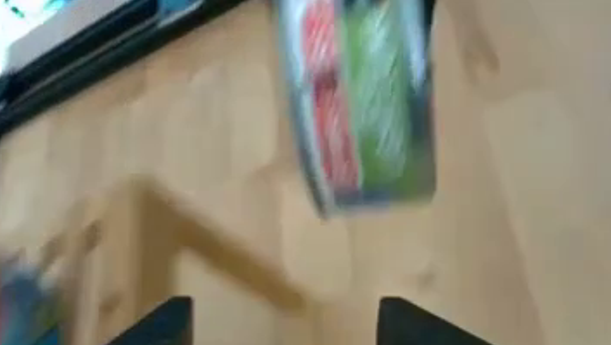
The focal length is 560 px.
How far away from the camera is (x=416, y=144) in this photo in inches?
6.17

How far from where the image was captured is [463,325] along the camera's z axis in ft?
1.016

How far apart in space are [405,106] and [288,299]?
21.6 cm

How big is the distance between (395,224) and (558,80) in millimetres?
125

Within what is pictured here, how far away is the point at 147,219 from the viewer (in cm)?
22.5

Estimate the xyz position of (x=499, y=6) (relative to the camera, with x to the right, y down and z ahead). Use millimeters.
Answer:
(125, -108, 401)

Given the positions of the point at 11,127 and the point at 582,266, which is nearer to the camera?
the point at 582,266

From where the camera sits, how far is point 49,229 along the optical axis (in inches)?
20.47

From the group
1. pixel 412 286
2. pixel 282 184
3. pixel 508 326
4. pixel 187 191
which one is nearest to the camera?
pixel 508 326

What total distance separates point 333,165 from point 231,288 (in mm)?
254

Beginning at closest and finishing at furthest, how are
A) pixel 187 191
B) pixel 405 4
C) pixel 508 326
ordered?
pixel 405 4, pixel 508 326, pixel 187 191

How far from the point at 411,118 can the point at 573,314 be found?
0.628 feet

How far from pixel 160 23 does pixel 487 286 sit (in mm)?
395

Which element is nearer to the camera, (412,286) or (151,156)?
(412,286)

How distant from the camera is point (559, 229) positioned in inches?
12.33

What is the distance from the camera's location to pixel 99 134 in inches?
21.64

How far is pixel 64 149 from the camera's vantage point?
0.568m

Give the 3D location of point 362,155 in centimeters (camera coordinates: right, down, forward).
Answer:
(1.5, -0.4, 15.8)

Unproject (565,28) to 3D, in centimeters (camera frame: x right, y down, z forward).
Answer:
(15.4, -8.5, 37.1)

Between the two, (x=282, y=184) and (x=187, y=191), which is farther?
(x=187, y=191)

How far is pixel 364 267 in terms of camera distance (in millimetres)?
353

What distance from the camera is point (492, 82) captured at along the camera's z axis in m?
0.375

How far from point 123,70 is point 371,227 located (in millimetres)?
347
